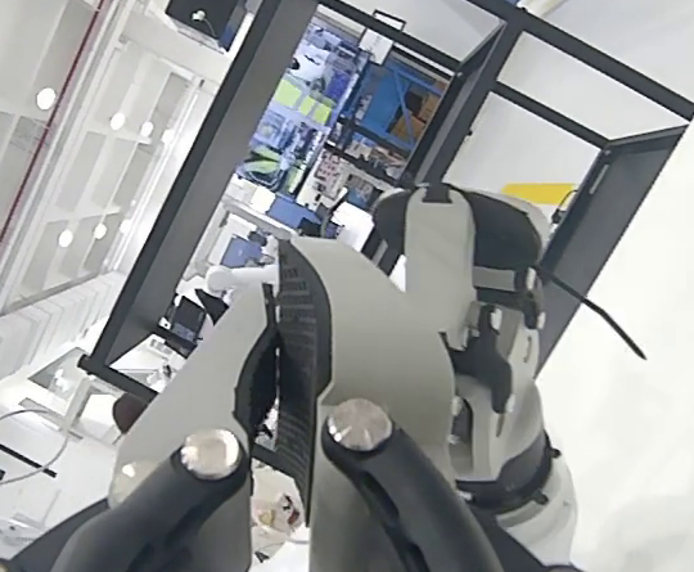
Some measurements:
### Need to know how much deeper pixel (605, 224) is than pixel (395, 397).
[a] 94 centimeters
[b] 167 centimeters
a

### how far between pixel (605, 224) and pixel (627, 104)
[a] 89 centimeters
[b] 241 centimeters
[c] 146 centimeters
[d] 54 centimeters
c

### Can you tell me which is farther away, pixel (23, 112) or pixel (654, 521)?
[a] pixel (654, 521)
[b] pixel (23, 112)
b

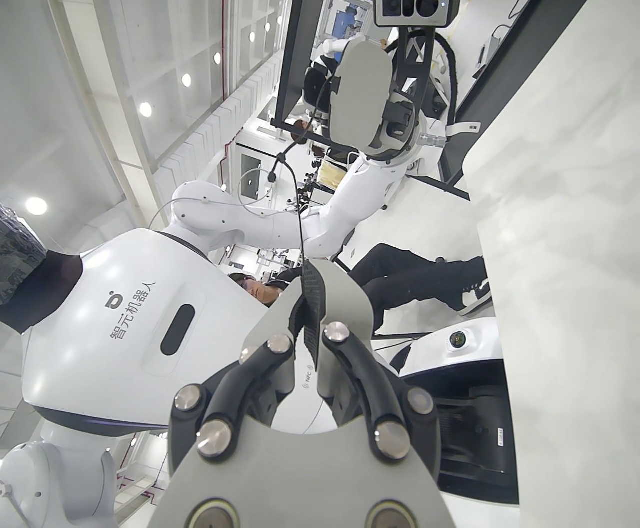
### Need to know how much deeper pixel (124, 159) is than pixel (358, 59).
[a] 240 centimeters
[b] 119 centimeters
a

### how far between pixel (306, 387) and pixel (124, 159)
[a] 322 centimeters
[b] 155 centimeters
a

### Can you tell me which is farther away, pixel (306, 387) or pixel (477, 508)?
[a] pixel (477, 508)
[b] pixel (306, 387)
a

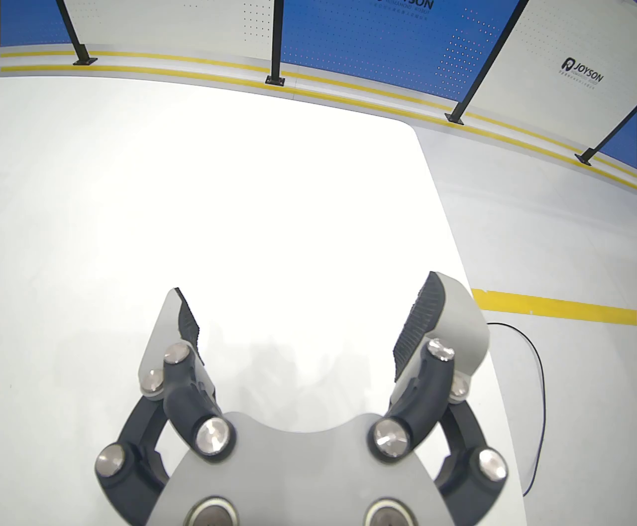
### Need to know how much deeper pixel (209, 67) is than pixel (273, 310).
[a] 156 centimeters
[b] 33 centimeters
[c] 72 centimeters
a

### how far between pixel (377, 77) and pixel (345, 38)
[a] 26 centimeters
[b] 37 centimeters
b

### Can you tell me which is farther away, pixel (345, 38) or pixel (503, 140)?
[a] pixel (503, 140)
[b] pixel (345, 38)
a

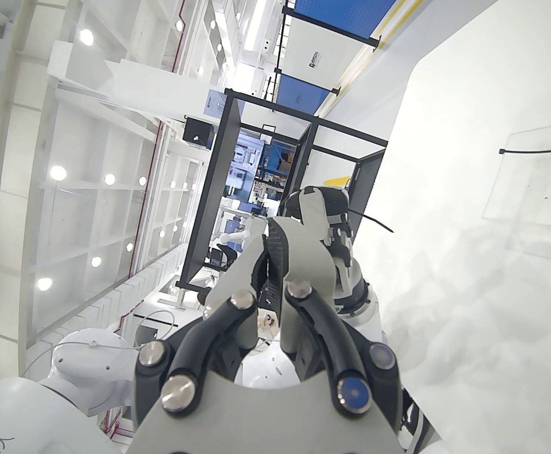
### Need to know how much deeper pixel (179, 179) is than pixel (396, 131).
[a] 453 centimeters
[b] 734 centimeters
a

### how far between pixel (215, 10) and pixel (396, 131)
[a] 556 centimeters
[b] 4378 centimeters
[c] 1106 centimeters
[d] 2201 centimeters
a

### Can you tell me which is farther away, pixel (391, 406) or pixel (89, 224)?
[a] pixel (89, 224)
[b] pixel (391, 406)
a

